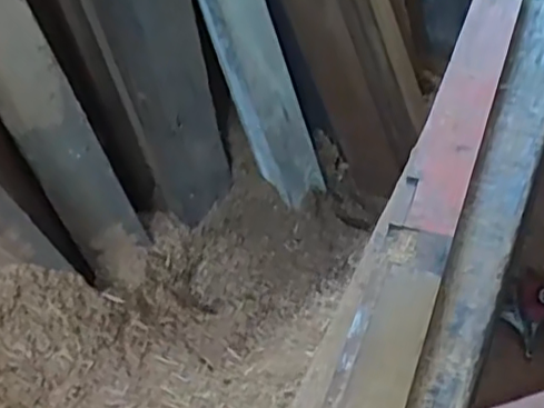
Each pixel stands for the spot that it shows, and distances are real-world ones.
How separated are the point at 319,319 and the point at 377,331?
1.761ft

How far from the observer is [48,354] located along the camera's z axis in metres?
1.137

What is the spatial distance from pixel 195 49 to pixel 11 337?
1.803ft

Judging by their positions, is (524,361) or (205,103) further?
(524,361)

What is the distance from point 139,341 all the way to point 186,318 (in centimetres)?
11.1

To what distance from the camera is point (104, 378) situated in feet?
3.844

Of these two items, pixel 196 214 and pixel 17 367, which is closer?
pixel 17 367

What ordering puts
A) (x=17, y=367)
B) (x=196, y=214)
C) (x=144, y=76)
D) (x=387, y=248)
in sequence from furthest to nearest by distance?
1. (x=196, y=214)
2. (x=144, y=76)
3. (x=17, y=367)
4. (x=387, y=248)

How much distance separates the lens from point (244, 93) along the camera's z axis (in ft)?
4.510

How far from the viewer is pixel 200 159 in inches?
54.91

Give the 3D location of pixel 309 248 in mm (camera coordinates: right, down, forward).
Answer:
(78, 90, 1476)

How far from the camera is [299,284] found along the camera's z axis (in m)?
1.421

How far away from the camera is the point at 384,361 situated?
76.5 cm

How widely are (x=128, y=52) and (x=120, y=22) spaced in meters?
0.054

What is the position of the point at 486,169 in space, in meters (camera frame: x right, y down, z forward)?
(0.305, -0.049, 1.015)

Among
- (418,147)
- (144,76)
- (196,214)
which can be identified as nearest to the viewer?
(418,147)

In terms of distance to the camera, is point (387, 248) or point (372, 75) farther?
point (372, 75)

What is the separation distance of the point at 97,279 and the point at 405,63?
2.372 feet

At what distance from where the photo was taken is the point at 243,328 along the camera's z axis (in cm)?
135.1

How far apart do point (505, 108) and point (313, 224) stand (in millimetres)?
522

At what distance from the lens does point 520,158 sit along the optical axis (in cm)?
103.3

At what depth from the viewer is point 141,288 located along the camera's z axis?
132.2 cm

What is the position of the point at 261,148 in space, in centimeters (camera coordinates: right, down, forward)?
(-1.8, -10.9, 143.6)
